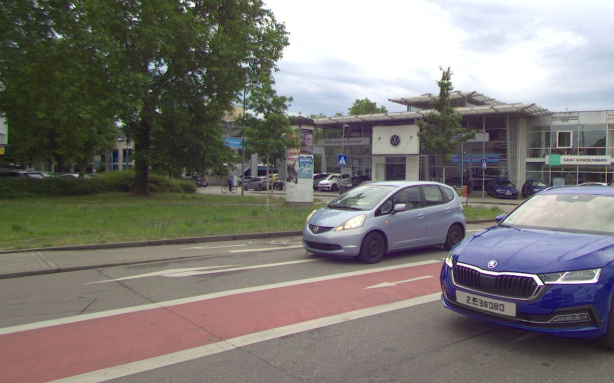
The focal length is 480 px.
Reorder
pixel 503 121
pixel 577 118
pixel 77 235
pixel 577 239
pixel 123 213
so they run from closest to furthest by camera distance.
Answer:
pixel 577 239 → pixel 77 235 → pixel 123 213 → pixel 577 118 → pixel 503 121

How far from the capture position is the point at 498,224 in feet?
18.0

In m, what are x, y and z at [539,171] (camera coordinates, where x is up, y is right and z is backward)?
(1.81, 21.65, -42.69)

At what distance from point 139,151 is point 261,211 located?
47.0ft

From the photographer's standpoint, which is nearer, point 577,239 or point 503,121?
point 577,239

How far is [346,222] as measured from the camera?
28.3 ft

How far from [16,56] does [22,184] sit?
785cm

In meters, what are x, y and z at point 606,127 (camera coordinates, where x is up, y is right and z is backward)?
(5.08, 24.80, -37.31)

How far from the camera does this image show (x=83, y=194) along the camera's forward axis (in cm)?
2958

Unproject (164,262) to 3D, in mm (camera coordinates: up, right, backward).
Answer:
(-1212, -2498, -8825)

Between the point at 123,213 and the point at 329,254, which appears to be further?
the point at 123,213

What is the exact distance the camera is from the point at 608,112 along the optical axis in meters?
37.2

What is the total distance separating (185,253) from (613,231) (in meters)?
7.58

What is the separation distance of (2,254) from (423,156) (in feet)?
133

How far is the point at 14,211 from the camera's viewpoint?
19.2 m

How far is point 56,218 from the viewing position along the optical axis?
1758 centimetres

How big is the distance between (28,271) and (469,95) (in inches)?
1901

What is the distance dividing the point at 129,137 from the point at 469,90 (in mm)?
33961

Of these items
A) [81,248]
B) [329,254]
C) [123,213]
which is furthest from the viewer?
[123,213]

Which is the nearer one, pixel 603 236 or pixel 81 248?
pixel 603 236

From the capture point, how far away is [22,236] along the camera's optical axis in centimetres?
1149

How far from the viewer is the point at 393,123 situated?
52.0m

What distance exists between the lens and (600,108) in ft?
123
